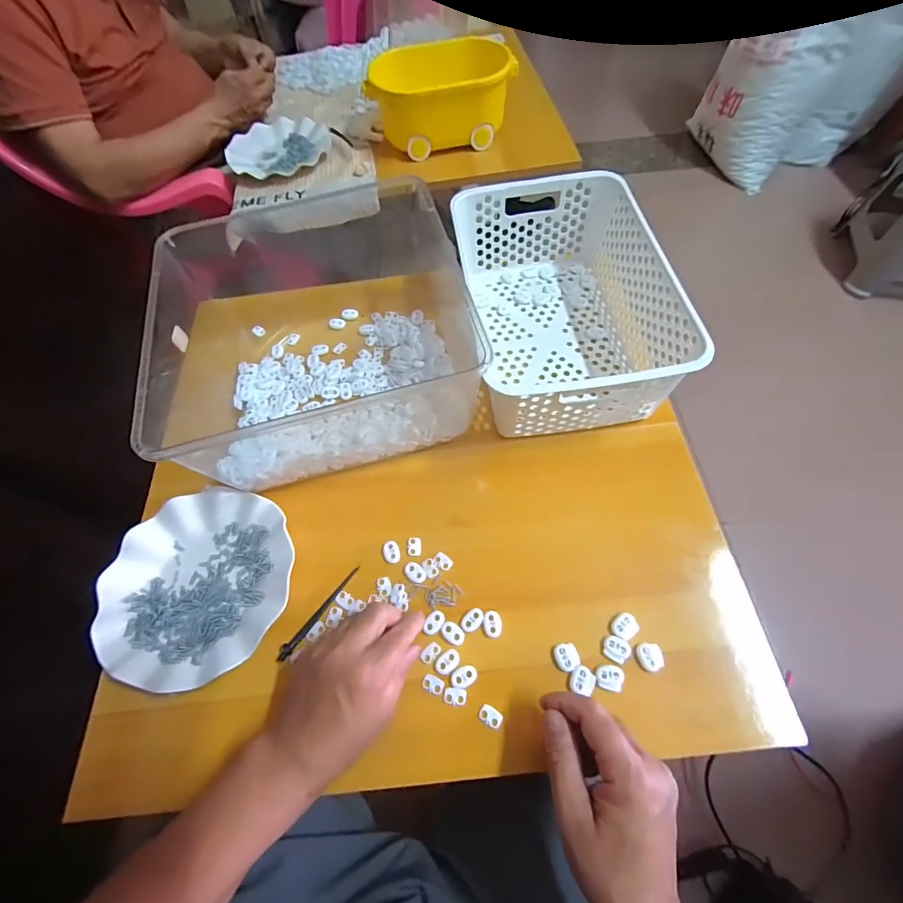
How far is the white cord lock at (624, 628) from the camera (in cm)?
38.0
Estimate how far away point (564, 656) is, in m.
0.369
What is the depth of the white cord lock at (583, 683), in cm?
36.2
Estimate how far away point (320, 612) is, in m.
0.404
